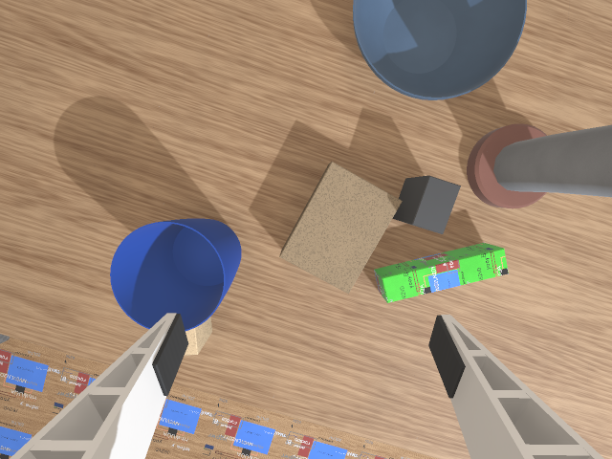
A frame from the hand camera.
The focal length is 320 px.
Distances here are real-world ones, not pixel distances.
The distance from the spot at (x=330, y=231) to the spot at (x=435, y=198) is 10 centimeters.
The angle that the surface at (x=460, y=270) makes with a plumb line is 90 degrees.
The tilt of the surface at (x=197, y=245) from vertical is 90 degrees.
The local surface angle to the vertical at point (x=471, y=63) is 45 degrees.
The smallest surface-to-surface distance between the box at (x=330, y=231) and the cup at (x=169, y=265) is 4 centimeters.
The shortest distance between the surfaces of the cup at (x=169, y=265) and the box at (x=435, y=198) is 17 centimeters.
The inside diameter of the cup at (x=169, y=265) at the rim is 9 centimeters.
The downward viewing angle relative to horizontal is 83 degrees.
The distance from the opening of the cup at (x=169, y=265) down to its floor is 11 centimeters.
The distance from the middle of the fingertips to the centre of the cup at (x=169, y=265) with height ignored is 11 centimeters.
